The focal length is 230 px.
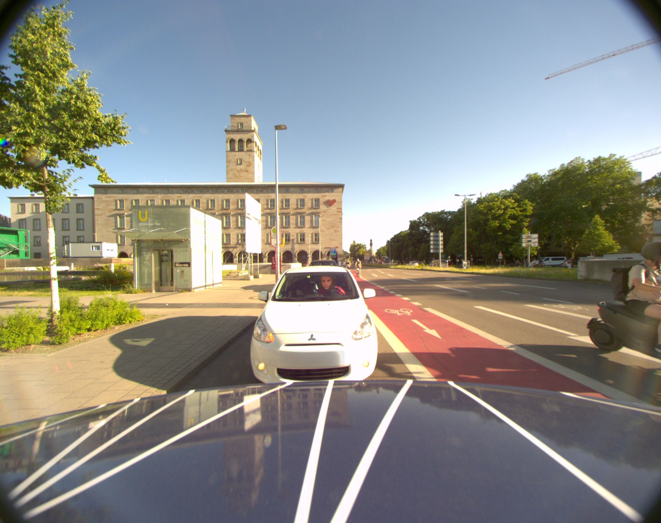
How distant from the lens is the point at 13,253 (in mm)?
46242

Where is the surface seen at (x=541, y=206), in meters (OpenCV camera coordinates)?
(51.55, -14.19, 57.11)

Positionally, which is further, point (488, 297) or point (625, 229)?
point (625, 229)

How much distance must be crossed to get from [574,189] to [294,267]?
67438mm

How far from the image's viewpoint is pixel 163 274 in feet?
39.6

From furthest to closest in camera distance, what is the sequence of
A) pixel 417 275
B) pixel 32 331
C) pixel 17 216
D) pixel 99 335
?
pixel 17 216 > pixel 417 275 > pixel 99 335 > pixel 32 331

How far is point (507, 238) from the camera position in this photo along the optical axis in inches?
2460

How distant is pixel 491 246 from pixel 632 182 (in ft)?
115

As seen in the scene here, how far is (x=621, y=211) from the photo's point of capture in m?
49.6

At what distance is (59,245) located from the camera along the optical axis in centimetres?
5831

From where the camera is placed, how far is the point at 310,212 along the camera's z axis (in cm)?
5587

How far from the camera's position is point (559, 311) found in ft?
22.6

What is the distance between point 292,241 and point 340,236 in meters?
11.6

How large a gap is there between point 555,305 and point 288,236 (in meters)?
52.2

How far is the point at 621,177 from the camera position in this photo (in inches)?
1991

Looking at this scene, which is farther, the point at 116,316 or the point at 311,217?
the point at 311,217

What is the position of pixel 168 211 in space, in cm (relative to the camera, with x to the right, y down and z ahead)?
(-790, -252, 1123)

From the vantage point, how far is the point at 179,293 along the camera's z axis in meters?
11.3

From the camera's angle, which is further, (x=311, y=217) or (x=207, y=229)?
(x=311, y=217)

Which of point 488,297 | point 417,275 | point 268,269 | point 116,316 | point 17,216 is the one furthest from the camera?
point 17,216

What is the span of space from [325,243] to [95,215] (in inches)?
2312

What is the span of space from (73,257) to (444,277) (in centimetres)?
6376

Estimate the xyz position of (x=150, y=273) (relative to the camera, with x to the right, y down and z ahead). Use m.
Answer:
(-8.80, 0.46, 11.29)
